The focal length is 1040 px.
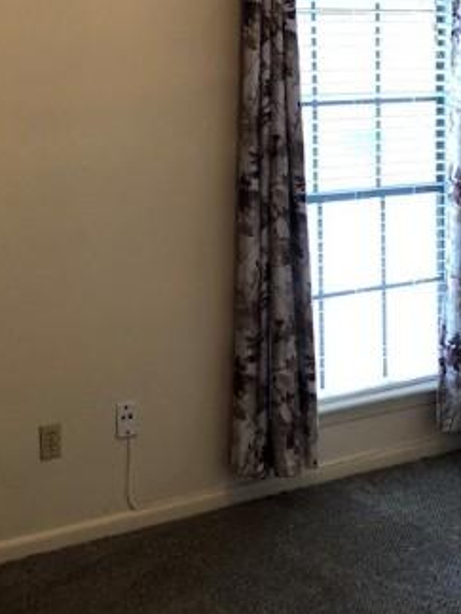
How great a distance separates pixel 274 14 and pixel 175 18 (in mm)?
308

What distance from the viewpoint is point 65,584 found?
10.4 ft

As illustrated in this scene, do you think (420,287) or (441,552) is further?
(420,287)

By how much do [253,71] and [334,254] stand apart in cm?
77

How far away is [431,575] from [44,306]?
1372mm

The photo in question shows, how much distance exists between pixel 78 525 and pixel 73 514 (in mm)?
39

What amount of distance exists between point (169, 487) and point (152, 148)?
1.10m

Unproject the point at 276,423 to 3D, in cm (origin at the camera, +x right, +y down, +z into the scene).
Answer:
(15, 37, 346)

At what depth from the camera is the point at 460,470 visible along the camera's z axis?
12.4 ft

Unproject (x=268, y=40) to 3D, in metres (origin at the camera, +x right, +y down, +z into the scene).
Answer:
(0.11, -0.83, 3.19)

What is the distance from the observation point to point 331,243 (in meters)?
3.63

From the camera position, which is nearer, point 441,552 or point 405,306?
point 441,552

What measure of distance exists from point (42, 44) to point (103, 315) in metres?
0.84

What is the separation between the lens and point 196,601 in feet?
9.91

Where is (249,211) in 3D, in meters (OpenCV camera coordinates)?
(0.06, -0.30, 3.29)

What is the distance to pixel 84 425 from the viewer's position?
336cm

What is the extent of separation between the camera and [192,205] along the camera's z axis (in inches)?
132

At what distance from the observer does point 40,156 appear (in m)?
3.13

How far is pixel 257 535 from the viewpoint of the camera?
3.38 meters

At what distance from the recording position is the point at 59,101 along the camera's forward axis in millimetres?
3116
